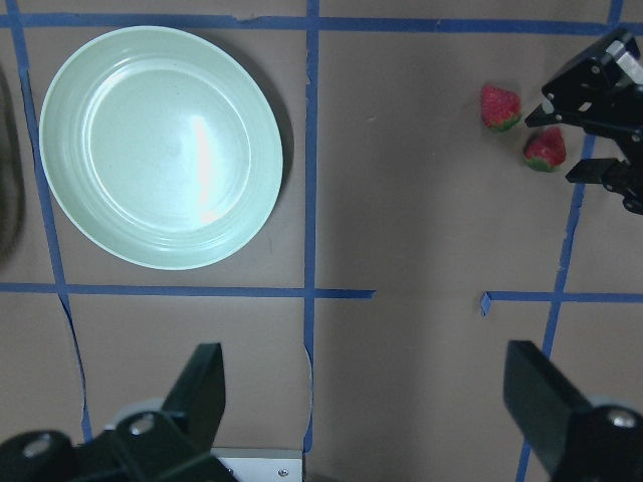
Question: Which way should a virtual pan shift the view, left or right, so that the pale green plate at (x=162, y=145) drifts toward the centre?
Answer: Left.

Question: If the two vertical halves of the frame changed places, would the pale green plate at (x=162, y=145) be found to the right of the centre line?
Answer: Yes.

